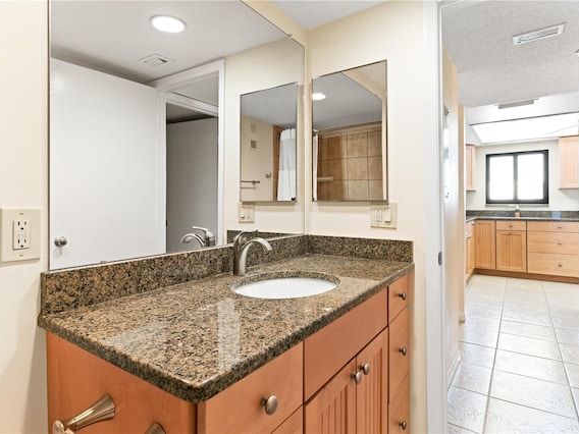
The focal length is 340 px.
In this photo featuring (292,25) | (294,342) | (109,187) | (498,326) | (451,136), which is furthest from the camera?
(498,326)

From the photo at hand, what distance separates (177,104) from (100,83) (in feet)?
0.92

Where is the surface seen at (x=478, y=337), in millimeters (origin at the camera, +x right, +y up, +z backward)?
(1631, -1043, -2957)

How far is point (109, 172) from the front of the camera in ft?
3.50

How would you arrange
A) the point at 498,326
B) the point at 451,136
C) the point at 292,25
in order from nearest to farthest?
the point at 292,25 → the point at 451,136 → the point at 498,326

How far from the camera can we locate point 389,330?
1360 millimetres

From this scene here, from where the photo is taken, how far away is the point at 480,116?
4.09 m

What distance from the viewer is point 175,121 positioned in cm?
125

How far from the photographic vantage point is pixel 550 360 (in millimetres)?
2522

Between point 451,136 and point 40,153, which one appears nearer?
point 40,153

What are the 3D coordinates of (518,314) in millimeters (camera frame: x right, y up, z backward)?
(2349, -1000, -3525)

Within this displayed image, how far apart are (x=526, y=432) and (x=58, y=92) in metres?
2.48

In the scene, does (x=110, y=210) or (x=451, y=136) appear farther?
(x=451, y=136)

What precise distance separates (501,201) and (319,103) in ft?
17.7

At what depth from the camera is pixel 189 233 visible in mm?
1303

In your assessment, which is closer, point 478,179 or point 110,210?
point 110,210

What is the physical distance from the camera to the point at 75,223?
957 mm

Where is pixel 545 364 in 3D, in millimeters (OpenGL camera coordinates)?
(1832, -1053, -2456)

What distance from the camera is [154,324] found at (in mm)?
793

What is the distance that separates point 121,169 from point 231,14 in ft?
2.81

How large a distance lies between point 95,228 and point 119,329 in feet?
1.30

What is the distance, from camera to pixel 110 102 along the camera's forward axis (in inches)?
41.7

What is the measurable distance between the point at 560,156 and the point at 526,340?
3.77 metres
